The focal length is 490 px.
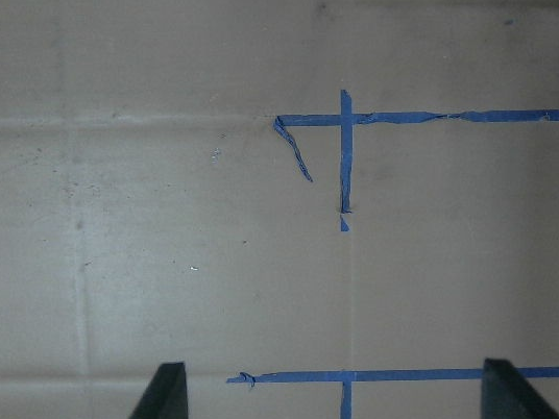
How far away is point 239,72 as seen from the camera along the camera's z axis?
1.409ft

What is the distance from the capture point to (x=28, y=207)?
0.450 metres

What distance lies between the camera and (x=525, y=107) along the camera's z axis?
426 millimetres

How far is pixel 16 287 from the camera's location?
46.0 cm

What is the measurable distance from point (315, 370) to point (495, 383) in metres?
0.344

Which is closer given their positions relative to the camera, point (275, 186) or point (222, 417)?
point (275, 186)

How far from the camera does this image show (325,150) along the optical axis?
436mm

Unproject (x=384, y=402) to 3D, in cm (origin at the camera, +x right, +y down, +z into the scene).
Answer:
(10.0, 18.4, 46.3)

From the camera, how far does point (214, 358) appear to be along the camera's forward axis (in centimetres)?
46.3

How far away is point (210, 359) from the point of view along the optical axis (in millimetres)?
463

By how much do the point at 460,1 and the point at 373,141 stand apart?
0.468 feet

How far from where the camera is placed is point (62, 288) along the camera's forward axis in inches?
18.06

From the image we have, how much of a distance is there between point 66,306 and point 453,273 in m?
0.361

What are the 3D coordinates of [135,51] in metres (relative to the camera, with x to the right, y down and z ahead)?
(-0.128, -0.140, 0.430)

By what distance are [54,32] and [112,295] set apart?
0.792ft

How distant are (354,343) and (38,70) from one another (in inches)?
14.93

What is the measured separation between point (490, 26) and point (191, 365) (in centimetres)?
41.2

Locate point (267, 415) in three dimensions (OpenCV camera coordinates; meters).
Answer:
(-0.011, 0.197, 0.468)

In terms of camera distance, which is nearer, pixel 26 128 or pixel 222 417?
pixel 26 128

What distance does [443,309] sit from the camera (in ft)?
1.478
